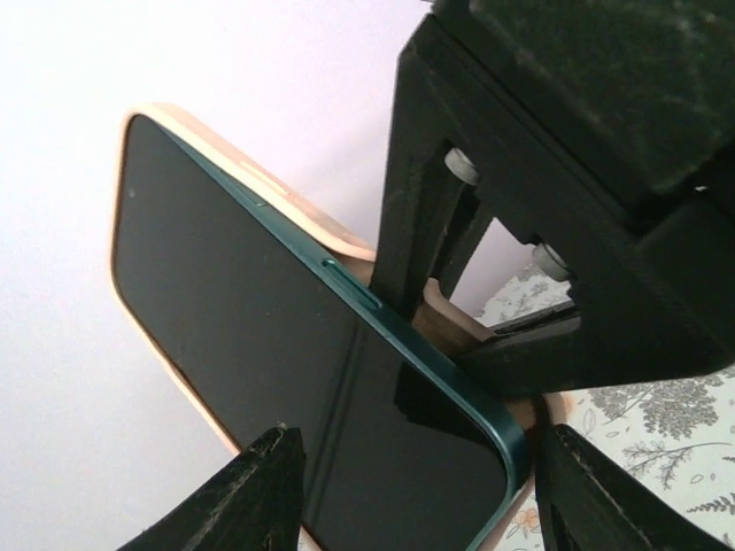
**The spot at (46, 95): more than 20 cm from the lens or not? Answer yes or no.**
yes

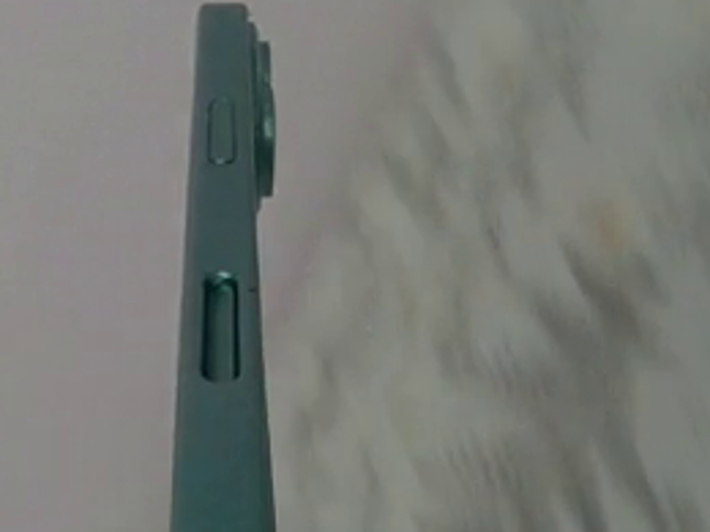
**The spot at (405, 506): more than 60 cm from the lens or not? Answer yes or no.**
no

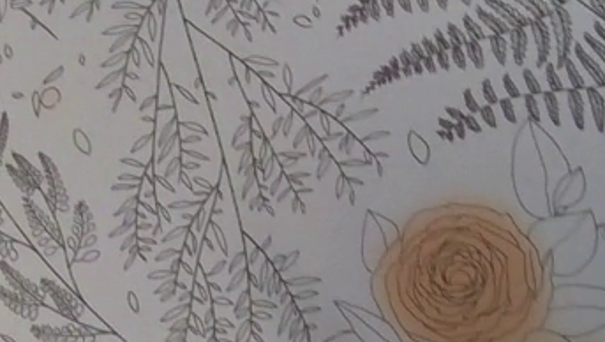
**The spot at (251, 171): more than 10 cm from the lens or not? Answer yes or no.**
yes

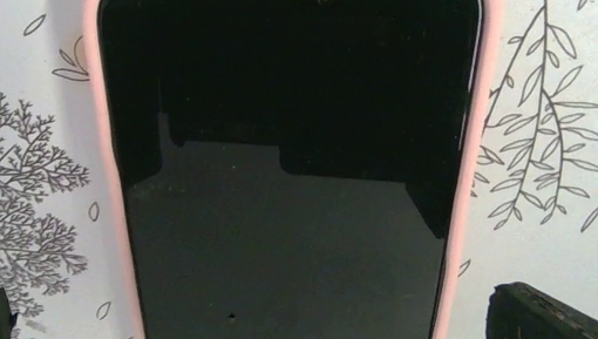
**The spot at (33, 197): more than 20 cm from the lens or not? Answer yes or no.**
no

